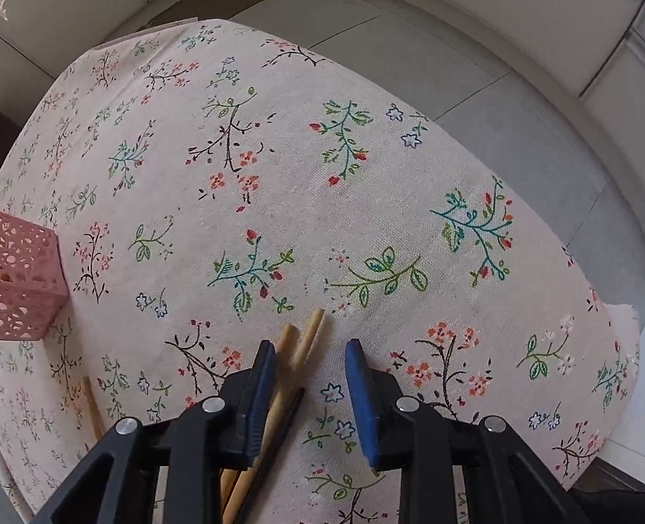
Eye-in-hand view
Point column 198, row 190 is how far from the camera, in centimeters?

Point column 198, row 190 sits 15 cm from the camera.

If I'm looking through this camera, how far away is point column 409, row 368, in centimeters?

Point column 409, row 368 is at a depth of 12 cm.

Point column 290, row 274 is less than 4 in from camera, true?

no

